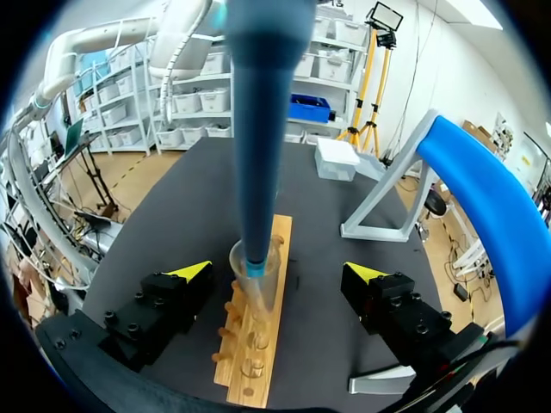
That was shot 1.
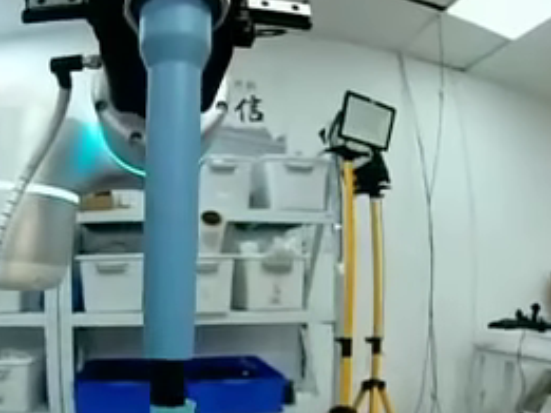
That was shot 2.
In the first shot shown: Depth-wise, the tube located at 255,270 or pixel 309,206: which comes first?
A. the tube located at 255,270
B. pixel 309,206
A. the tube located at 255,270
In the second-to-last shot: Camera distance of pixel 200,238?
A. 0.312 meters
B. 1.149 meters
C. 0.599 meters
A. 0.312 meters
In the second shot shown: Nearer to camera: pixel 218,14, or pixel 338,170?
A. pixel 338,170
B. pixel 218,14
B. pixel 218,14
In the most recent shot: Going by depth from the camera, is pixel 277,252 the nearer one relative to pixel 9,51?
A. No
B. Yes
B. Yes
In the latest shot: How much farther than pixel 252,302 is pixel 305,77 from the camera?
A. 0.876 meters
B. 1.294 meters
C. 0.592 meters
A. 0.876 meters
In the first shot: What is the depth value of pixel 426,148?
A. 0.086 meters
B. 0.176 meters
B. 0.176 meters
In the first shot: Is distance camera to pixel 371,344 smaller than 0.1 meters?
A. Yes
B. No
B. No
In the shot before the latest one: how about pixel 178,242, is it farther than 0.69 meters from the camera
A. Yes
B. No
B. No
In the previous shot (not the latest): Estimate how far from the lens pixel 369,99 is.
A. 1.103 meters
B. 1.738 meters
B. 1.738 meters
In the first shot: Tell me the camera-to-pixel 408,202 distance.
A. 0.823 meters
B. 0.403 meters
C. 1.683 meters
C. 1.683 meters
